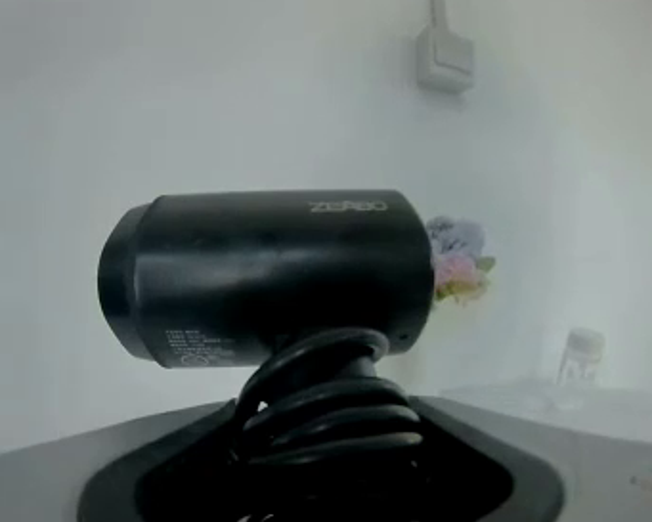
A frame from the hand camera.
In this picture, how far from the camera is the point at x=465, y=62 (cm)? 37.6 centimeters
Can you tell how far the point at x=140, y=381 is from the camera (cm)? 40.6 centimeters
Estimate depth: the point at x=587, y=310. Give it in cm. 56.2 centimeters
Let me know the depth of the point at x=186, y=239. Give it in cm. 10.4 centimeters
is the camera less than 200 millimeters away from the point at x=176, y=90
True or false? false
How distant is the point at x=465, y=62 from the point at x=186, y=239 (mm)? 494 millimeters
